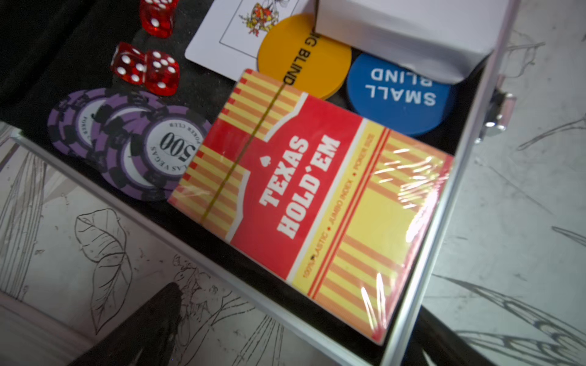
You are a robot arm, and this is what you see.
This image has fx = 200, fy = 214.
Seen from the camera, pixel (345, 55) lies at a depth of 0.108 m.
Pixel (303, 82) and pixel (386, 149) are 0.056 m apart.
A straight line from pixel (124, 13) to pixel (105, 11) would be 0.013 m long.
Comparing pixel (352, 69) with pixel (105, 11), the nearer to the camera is pixel (352, 69).
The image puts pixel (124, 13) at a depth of 0.147 m.
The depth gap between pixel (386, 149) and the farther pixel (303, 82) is 0.029 m.
